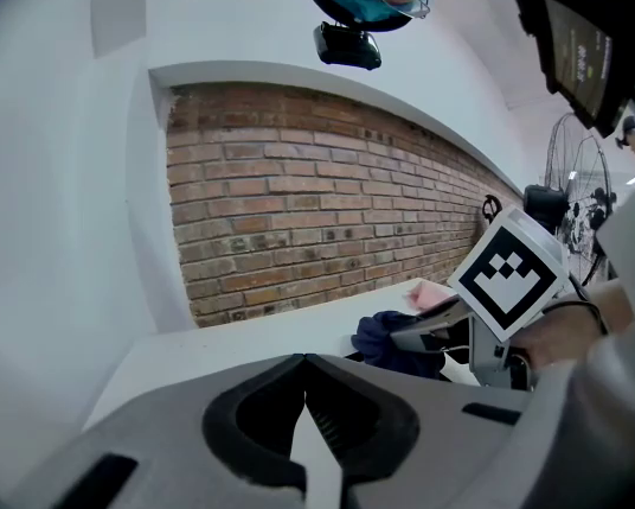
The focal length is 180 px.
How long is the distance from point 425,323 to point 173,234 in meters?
0.613

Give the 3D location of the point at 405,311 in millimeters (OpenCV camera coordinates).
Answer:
(195, 122, 361)

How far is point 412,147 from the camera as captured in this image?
0.799 m

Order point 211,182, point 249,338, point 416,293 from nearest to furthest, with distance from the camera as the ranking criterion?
point 249,338
point 416,293
point 211,182

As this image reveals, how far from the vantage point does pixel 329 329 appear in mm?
315

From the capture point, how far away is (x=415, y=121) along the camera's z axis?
0.711m

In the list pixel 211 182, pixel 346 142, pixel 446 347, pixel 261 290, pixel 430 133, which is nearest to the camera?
pixel 446 347

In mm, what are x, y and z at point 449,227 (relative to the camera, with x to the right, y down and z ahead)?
(844, -184, 1014)

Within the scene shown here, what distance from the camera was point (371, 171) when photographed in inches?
27.58

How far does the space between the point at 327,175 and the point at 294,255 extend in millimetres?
314

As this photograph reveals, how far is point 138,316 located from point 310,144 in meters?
0.701

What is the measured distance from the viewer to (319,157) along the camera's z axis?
23.59 inches

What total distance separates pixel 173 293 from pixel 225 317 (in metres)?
0.191

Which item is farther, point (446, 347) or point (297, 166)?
point (297, 166)

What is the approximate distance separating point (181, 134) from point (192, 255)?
0.376 m

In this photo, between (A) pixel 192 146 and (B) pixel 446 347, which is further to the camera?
(A) pixel 192 146

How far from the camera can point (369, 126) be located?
2.205ft

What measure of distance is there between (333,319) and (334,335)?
0.052 m

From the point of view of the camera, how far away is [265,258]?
559 mm

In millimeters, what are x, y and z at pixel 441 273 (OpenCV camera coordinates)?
(796, 110, 1030)

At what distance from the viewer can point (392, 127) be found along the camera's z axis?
0.728m

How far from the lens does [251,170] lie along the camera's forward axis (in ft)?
1.667

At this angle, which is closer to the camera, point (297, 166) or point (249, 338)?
point (249, 338)
